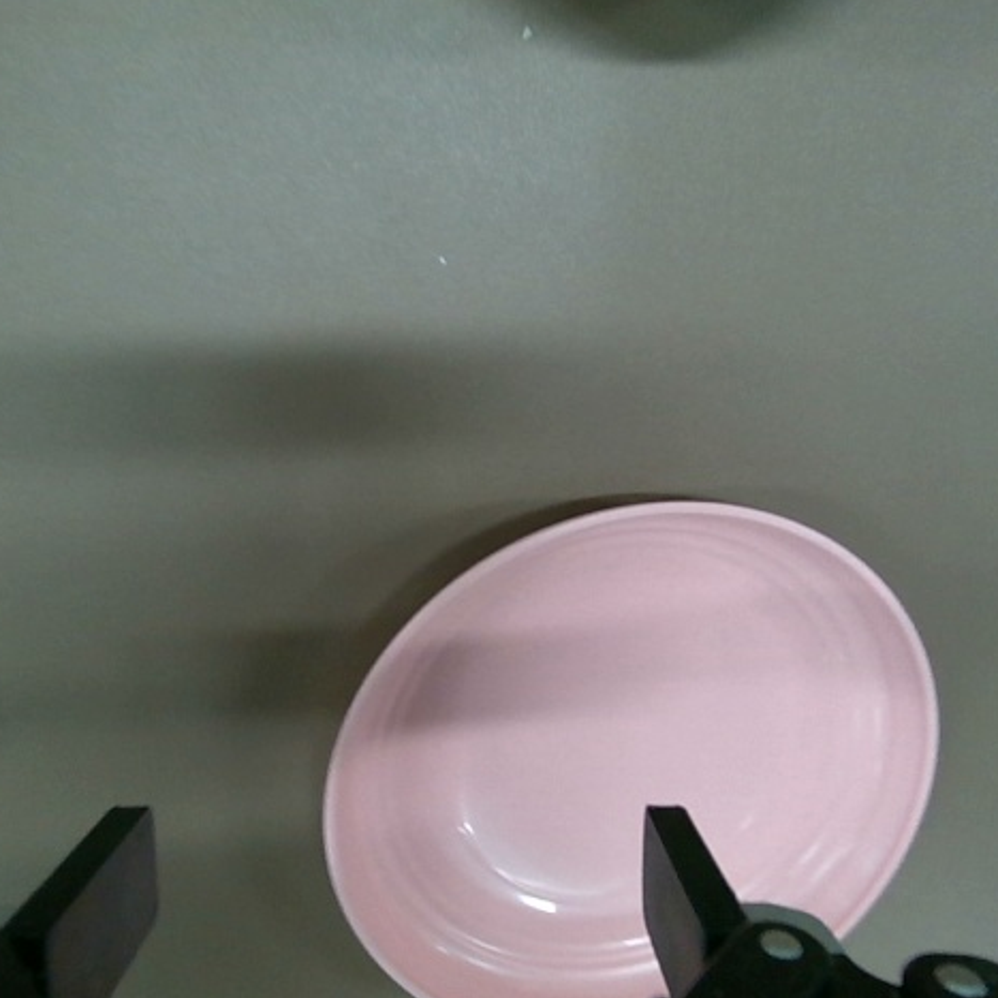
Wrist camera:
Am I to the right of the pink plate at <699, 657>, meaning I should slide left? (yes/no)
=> no
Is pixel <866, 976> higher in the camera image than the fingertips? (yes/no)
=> no
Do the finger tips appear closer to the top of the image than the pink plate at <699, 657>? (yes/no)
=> no
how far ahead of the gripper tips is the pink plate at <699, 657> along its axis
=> 105 mm
